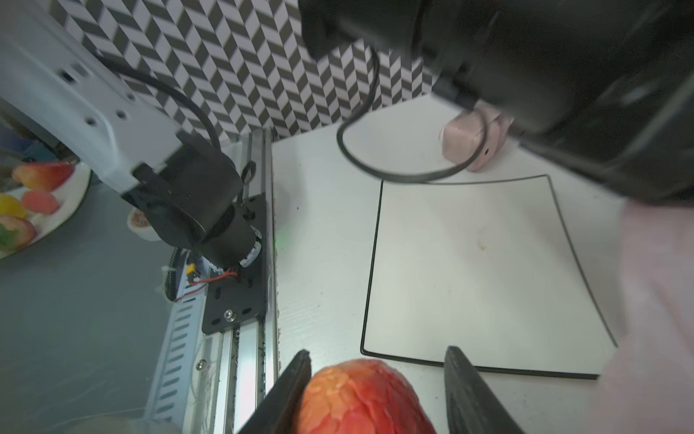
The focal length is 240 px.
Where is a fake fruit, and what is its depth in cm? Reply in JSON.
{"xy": [360, 398], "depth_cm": 6.8}
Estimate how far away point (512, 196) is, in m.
0.324
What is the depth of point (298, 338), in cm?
26.1
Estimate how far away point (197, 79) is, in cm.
43.0
